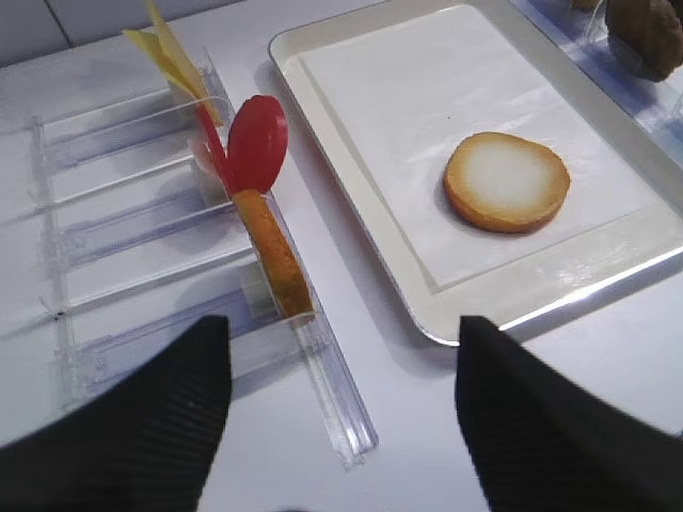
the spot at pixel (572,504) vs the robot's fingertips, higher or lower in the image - Lower
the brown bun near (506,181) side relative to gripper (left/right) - Right
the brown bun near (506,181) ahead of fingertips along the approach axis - 31 centimetres
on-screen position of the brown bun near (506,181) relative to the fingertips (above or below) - Above
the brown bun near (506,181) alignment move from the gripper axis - Right: 14 centimetres, then down: 5 centimetres
